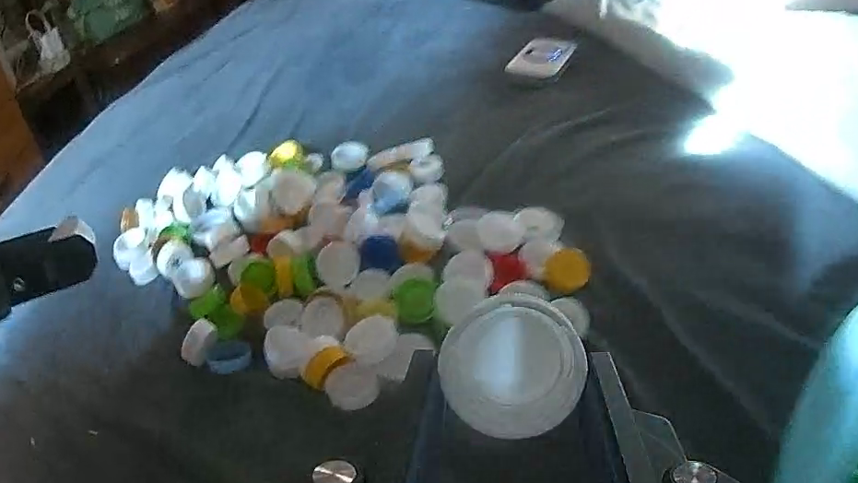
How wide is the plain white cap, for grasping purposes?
roughly 30mm
